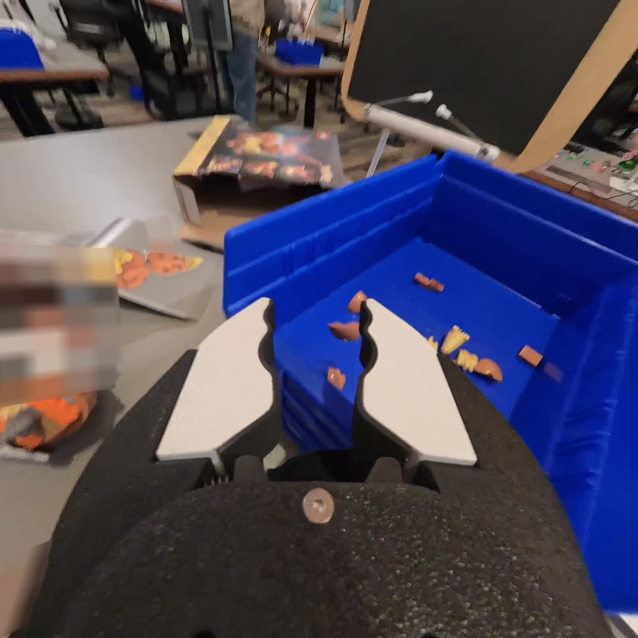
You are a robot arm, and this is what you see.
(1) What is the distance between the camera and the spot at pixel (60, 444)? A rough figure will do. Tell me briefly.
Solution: About 23 cm.
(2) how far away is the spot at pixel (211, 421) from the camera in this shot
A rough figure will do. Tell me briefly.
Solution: Close to 7 cm.
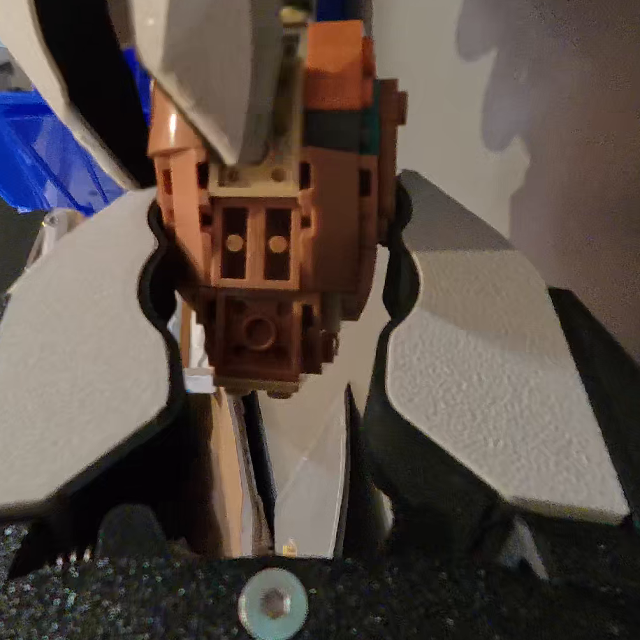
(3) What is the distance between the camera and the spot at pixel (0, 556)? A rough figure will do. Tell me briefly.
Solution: About 6 cm.
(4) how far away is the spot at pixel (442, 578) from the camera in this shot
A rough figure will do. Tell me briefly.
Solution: Close to 6 cm.
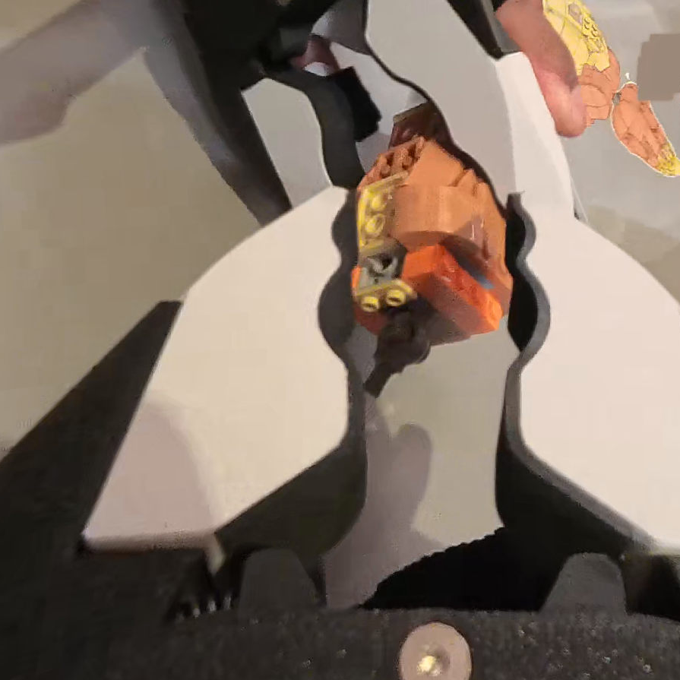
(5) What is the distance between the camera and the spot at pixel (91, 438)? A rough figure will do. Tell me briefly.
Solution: About 8 cm.
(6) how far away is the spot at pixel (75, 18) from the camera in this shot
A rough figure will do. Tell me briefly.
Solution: Close to 24 cm.
